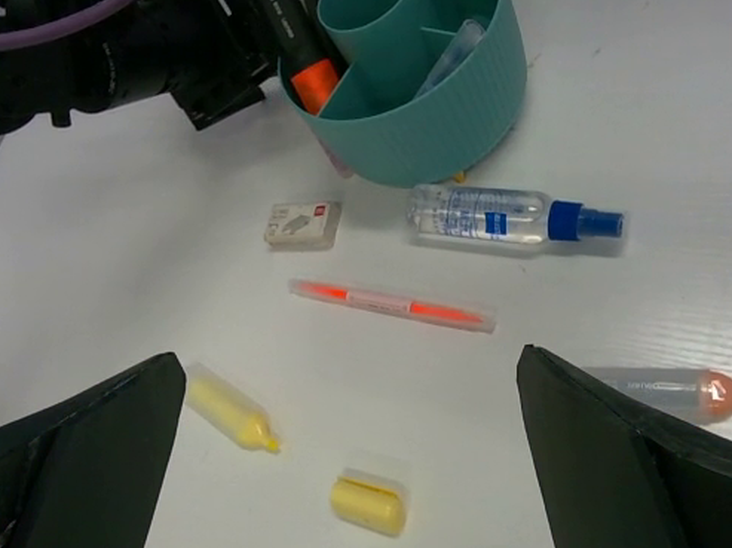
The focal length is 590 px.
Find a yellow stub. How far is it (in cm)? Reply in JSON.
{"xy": [374, 507], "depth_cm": 31.6}
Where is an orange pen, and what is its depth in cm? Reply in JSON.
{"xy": [458, 317], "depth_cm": 35.6}
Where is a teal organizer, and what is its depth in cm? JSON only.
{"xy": [417, 15], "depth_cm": 32.8}
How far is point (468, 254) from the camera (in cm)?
37.3
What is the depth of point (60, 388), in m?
0.491
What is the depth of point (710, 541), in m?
0.066
